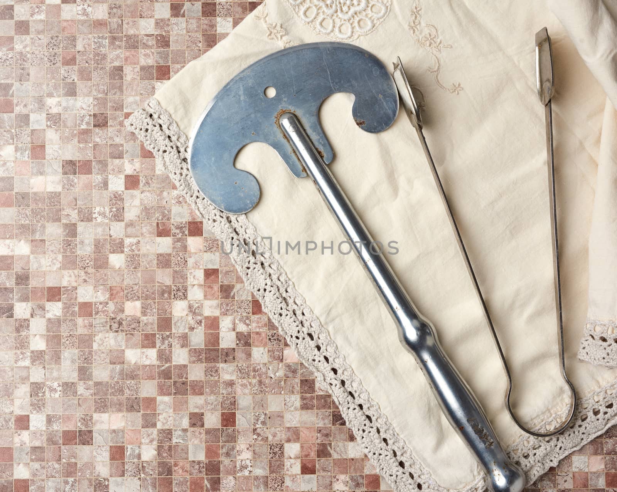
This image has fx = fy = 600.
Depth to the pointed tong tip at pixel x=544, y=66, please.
About 14.1 in.
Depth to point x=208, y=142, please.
About 14.0 in.
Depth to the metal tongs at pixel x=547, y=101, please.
About 14.1 in.
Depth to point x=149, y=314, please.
About 15.1 in.
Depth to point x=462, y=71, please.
About 14.4 in.
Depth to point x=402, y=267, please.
About 14.3 in.
